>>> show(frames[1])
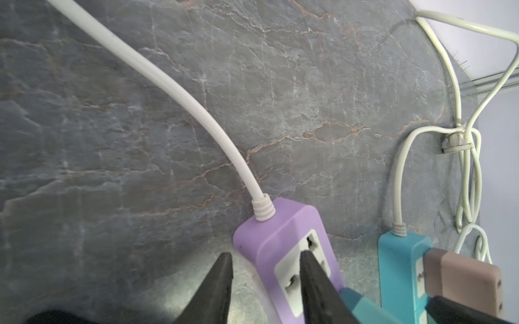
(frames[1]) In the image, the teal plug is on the right.
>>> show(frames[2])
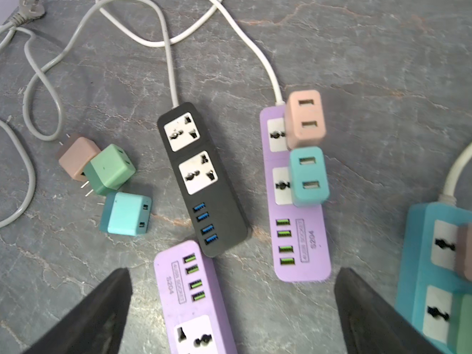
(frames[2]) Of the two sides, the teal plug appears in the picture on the left.
